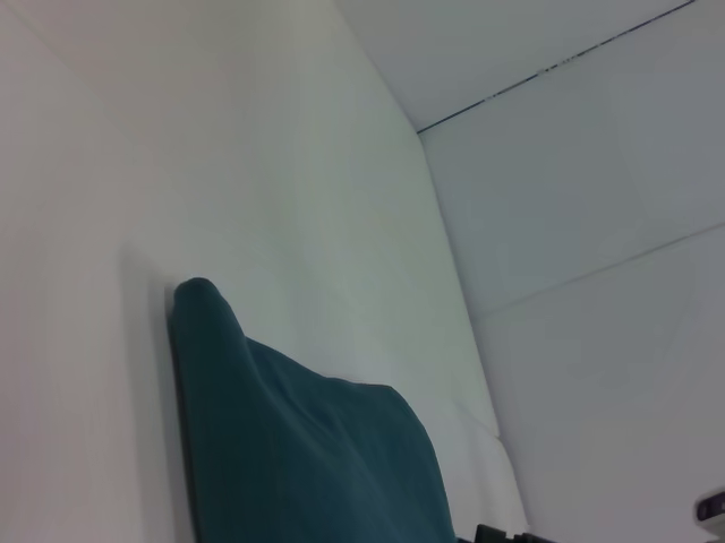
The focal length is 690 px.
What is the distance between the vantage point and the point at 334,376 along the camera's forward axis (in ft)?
1.627

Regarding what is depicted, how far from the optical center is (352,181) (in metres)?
0.740

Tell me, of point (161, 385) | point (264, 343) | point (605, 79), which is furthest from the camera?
point (605, 79)

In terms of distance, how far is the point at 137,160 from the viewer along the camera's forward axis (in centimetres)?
37.0

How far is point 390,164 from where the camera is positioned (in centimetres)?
94.9

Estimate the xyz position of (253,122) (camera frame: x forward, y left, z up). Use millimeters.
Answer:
(543, 80, 120)

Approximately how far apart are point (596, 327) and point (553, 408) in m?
0.129

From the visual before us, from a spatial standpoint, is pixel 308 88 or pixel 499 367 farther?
pixel 499 367

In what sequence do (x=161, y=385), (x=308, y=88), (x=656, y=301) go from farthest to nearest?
(x=656, y=301)
(x=308, y=88)
(x=161, y=385)

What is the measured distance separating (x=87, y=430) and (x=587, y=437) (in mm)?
769

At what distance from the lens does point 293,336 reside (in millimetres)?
461

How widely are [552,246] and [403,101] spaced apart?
35.7 cm

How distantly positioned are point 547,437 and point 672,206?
1.223 ft

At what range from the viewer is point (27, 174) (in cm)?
28.9

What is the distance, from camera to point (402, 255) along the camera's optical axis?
816mm

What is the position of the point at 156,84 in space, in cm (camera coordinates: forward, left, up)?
(42.3, 12.0, 11.7)

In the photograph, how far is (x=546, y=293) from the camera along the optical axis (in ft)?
3.340

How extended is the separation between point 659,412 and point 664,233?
256mm

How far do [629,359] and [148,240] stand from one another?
2.461 ft

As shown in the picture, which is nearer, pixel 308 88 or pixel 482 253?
pixel 308 88

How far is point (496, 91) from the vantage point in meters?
1.199

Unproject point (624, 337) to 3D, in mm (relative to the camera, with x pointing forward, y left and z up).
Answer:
(938, -364, -84)

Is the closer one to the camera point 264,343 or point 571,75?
point 264,343
